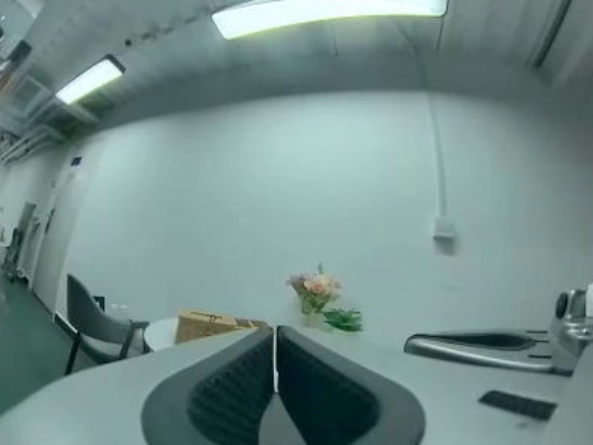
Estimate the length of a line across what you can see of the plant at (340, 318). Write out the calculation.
True size ≈ 15.9 cm
Opposite edges: (323, 317), (361, 321)
Apparent size = sqrt((361 - 323)^2 + (321 - 317)^2) = 38 px
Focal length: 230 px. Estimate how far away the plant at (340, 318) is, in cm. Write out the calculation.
Depth = focal length * true size / apparent size = 230 * 15.9 / 38 = 96.2 cm
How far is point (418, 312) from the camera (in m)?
0.902
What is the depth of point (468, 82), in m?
1.091
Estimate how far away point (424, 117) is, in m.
1.141
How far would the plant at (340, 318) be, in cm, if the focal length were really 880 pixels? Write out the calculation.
Depth = focal length * true size / apparent size = 880 * 15.9 / 38 = 368.2 cm
